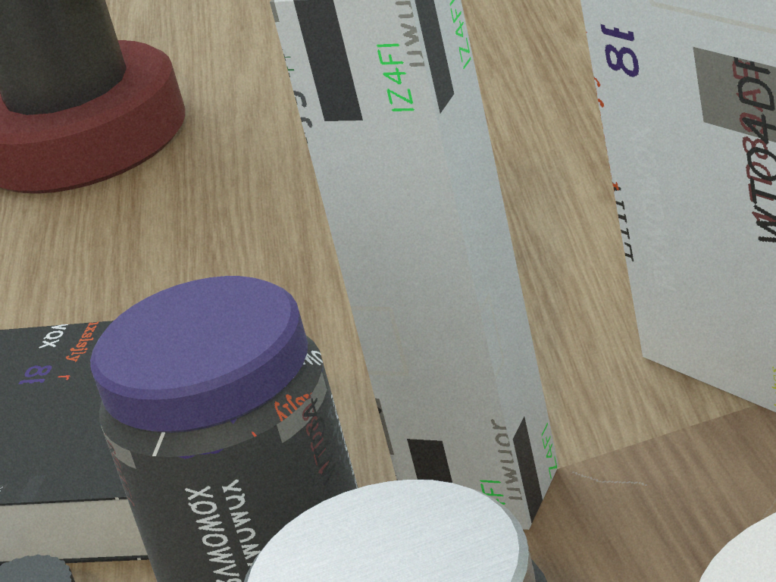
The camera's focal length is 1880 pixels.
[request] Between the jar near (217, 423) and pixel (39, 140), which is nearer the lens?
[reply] The jar near (217, 423).
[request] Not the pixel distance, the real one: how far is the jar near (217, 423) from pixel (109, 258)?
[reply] 14.5 inches.
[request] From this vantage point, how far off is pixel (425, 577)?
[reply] 17.8 inches.
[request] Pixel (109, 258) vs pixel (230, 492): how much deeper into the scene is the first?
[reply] 13.7 inches.
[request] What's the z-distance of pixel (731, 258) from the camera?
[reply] 25.5 inches.
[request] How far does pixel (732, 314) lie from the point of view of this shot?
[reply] 26.0 inches.
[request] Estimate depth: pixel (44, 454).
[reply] 27.5 inches.
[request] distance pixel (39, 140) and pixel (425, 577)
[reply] 21.2 inches.
